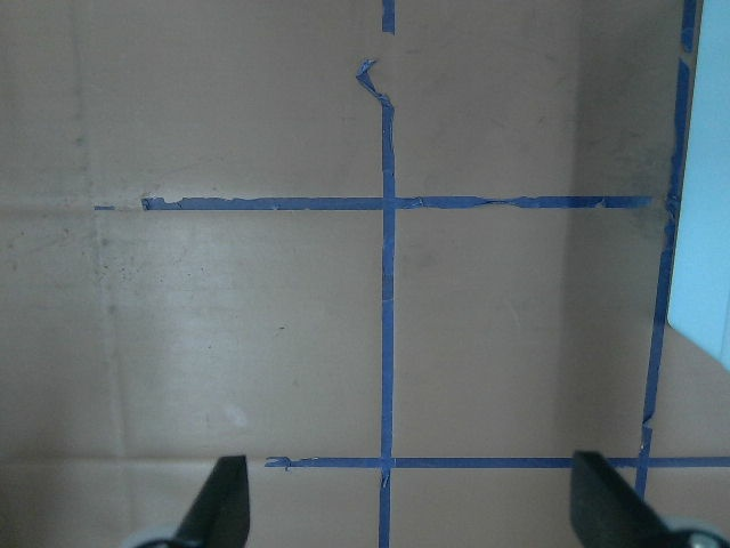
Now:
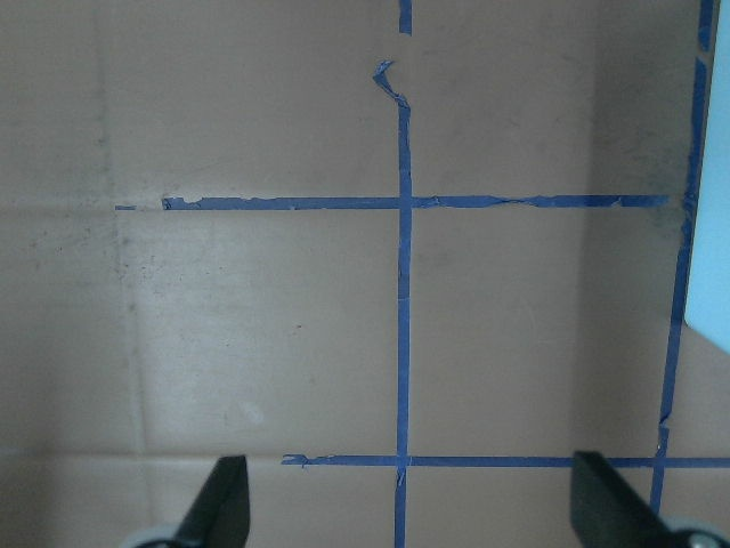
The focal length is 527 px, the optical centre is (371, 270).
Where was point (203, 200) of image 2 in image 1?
[184, 200]
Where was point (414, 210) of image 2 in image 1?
[398, 211]
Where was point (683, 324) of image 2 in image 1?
[666, 325]
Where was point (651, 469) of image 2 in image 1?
[635, 469]
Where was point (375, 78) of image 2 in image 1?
[358, 77]
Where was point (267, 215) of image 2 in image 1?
[249, 215]
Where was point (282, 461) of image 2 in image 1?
[265, 464]
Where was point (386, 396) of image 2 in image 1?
[370, 398]
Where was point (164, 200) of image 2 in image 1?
[144, 200]
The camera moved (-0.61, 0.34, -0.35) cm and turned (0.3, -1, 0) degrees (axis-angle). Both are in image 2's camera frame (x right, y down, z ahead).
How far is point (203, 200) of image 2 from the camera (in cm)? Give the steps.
In image 1: (184, 200)
Lens distortion: small
Corrected for the turn = (184, 200) rotated by (-0.3, 1, 0) degrees = (194, 203)
Parallax in x = 194 − 203 = -9 px, too small to triangulate
Depth by eye ≈ 45.4 cm
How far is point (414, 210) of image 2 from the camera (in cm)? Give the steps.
In image 1: (398, 211)
Lens distortion: small
Corrected for the turn = (398, 211) rotated by (-0.3, 1, 0) degrees = (407, 214)
Parallax in x = 407 − 414 = -7 px, too small to triangulate
Depth by eye ≈ 45.0 cm
